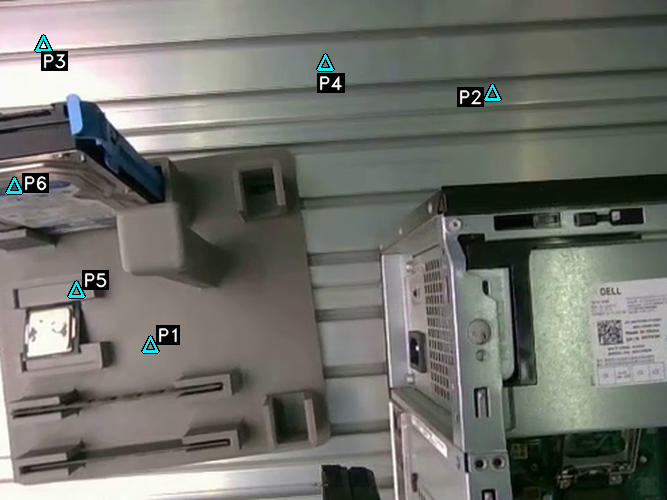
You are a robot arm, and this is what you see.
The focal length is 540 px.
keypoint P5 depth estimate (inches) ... 13.8
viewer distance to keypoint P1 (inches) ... 14.0
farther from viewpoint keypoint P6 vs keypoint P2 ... keypoint P2
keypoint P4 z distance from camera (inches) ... 15.4
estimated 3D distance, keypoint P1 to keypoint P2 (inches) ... 11.8
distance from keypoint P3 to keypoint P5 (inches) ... 7.1
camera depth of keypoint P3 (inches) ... 15.0
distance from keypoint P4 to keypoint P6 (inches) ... 9.1
